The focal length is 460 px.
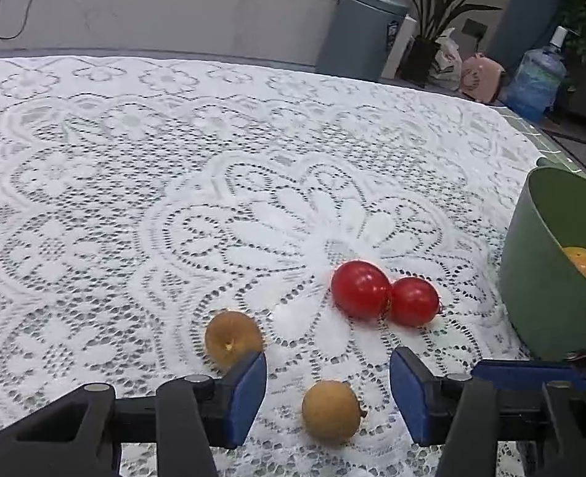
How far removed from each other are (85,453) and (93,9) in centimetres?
164.3

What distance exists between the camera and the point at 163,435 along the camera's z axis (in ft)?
0.254

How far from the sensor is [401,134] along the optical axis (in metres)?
0.481

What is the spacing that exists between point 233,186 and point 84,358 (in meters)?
0.169

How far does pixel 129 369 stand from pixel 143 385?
11mm

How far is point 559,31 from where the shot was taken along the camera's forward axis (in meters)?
2.081

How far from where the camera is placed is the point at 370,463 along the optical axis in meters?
0.191

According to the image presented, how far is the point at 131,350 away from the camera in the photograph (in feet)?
0.670

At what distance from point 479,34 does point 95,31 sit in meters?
2.015

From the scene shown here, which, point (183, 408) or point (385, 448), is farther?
point (385, 448)

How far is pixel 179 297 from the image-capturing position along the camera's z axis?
0.236 m

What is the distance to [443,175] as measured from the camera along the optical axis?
17.00 inches

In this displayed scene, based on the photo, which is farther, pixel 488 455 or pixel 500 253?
pixel 500 253

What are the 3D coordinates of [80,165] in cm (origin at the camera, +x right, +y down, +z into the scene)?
(-14.9, -5.1, 29.4)

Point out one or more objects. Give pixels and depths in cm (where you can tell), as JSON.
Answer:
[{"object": "green plastic bowl", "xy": [540, 269], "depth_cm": 24.0}, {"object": "small round brown fruit", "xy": [331, 413], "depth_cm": 18.6}, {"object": "lace-covered counter", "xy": [78, 182]}]

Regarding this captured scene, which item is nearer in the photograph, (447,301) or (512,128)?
(447,301)

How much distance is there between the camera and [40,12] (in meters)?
1.254

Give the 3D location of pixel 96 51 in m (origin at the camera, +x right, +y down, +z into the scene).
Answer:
(-0.701, -0.656, 1.425)
